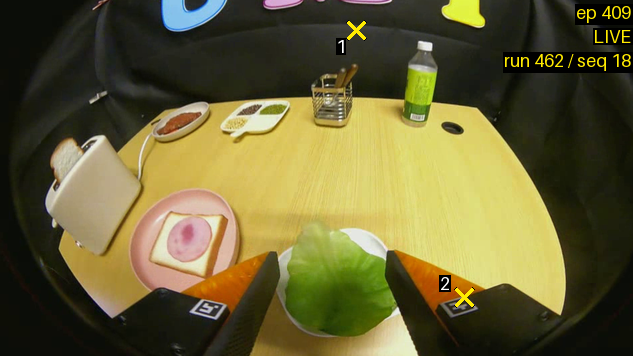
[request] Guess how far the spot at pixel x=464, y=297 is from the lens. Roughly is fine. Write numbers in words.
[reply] six centimetres
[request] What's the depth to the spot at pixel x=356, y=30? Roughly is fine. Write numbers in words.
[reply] forty-six centimetres
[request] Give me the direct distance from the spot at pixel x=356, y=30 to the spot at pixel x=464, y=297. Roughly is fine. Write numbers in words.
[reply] sixty-five centimetres
